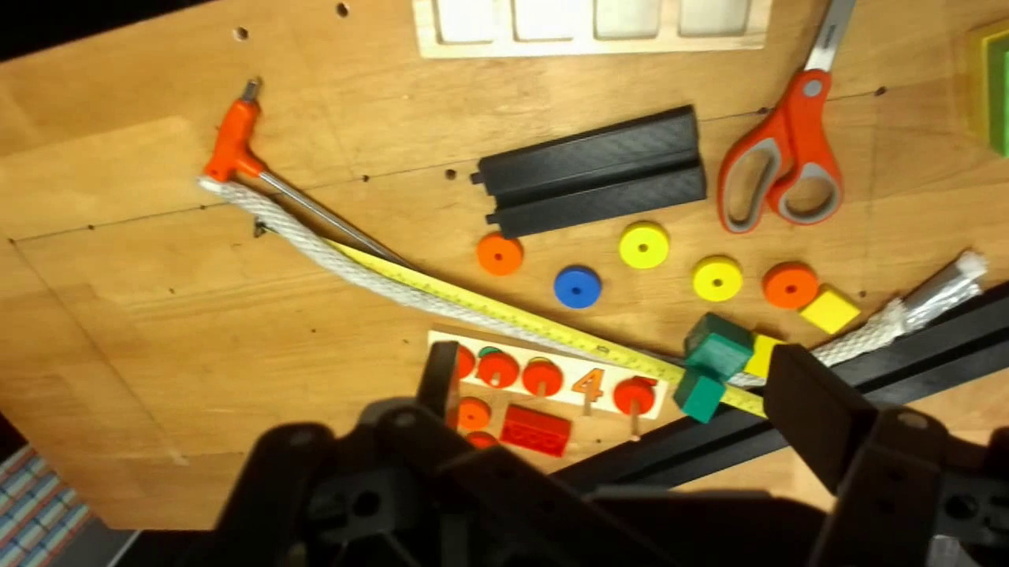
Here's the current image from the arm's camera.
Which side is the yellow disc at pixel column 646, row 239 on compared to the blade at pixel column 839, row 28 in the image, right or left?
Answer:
Left
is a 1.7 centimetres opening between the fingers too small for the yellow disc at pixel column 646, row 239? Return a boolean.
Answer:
True
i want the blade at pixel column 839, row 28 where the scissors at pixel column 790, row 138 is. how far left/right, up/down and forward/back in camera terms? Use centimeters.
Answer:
1.0 centimetres left; 5.5 centimetres down; 3.9 centimetres forward
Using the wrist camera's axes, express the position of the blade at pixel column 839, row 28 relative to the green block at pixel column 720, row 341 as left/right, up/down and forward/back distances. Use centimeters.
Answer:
2.9 centimetres right; 19.5 centimetres up; 11.1 centimetres back
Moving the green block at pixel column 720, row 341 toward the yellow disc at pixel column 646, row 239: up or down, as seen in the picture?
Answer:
Up
